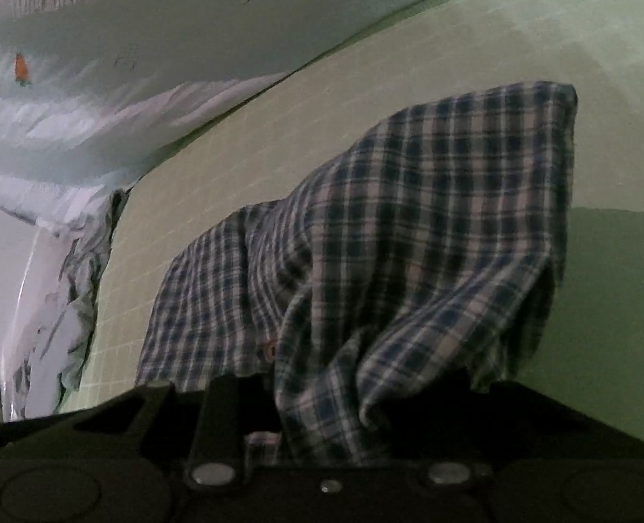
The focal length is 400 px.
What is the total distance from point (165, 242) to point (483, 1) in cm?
44.7

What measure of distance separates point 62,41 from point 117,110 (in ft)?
0.454

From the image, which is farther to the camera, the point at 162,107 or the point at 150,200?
the point at 150,200

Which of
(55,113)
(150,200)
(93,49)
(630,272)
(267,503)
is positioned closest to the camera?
(267,503)

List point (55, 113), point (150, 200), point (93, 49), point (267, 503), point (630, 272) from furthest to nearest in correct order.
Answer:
point (150, 200)
point (55, 113)
point (93, 49)
point (630, 272)
point (267, 503)

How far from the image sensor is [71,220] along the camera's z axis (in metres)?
0.652

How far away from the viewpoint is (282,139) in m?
0.401

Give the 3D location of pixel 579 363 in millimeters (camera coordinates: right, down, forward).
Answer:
(117, 47, 153)

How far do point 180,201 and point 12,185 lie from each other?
0.375 m

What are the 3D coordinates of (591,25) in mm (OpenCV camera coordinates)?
(210, -187, 223)

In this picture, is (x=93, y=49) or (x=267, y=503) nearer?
(x=267, y=503)

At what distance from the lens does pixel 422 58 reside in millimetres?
325

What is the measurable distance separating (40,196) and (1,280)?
30.0cm

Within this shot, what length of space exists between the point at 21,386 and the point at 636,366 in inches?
33.67

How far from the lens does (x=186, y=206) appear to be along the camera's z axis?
47.7 cm

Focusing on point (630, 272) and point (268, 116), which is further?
point (268, 116)

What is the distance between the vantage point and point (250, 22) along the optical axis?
370 mm

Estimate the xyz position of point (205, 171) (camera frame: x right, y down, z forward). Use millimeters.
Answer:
(-146, -113, 483)

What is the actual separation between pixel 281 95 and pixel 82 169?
0.346 m

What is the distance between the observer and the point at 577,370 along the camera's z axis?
0.498 ft

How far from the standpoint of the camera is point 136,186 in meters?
0.600

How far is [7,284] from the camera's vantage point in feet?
2.336

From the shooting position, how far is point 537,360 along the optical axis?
6.57 inches
